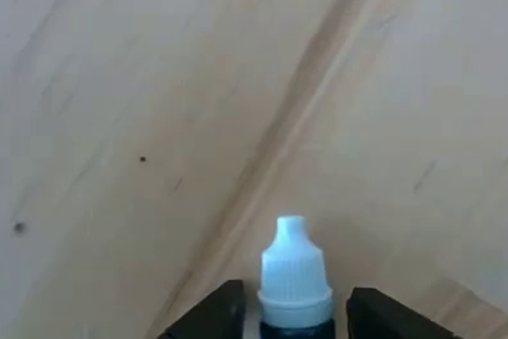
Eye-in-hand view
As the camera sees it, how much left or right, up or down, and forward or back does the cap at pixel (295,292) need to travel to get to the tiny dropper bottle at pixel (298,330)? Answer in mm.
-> right 1 mm, down 8 mm, forward 1 mm
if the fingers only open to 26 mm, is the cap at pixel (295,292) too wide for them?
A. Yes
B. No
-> B
